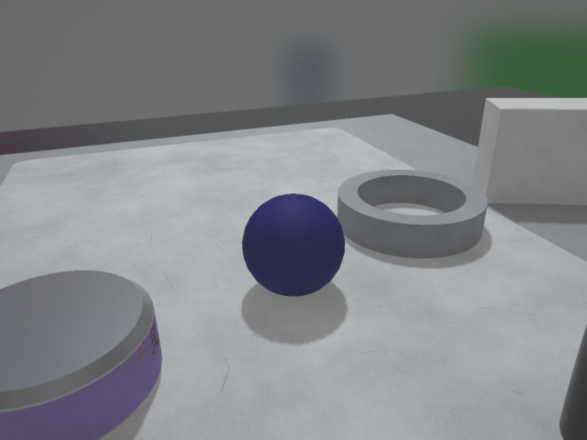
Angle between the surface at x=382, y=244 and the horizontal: 90 deg
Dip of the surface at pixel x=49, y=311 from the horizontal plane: 0 deg
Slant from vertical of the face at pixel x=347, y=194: 90 deg
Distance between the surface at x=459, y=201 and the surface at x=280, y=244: 0.172 meters
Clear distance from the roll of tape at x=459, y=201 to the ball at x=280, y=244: 0.038 meters
